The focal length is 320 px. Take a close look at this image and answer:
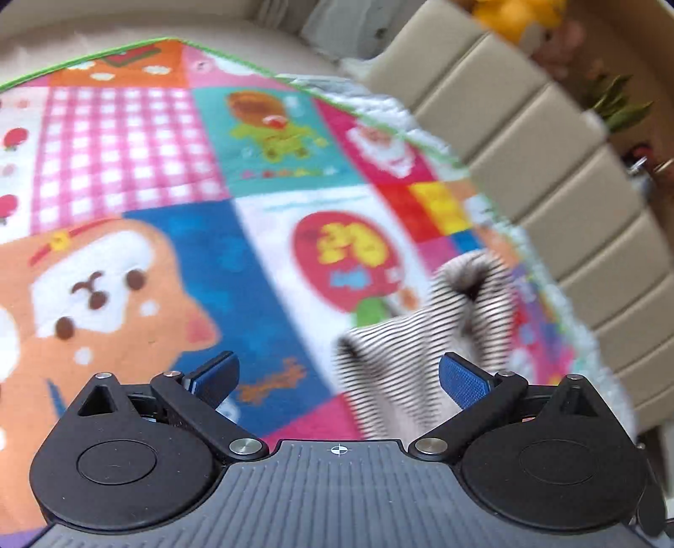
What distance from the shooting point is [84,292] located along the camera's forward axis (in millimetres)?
164

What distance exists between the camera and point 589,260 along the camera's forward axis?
0.590 meters

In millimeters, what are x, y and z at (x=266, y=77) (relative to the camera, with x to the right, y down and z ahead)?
(-110, -308, 402)

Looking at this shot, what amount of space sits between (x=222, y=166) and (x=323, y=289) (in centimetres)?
16.0

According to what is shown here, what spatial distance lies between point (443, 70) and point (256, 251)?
666mm

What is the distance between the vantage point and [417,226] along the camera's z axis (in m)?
0.406

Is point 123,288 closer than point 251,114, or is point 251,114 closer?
point 123,288

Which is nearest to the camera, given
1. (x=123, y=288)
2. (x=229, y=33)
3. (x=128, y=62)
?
(x=123, y=288)

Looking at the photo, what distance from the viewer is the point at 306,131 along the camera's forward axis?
1.286 ft

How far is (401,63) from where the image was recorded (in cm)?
64.7

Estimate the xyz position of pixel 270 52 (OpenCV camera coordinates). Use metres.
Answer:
(-0.233, -0.767, 0.847)

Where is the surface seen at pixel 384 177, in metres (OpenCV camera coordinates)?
(0.064, -0.145, 0.431)

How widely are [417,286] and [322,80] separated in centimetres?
51.1

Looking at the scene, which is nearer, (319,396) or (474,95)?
(319,396)

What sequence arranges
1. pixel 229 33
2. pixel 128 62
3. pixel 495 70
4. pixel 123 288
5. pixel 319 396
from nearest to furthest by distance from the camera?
pixel 123 288
pixel 319 396
pixel 128 62
pixel 495 70
pixel 229 33

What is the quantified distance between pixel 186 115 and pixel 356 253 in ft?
0.815

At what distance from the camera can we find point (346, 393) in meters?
0.231

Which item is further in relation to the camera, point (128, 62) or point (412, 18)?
point (412, 18)

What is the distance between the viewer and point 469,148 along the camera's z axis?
0.660 m

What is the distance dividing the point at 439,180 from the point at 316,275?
35.2 cm

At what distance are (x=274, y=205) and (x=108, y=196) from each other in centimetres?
15.9

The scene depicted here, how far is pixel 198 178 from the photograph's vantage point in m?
0.264

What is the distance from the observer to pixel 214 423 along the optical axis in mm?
69
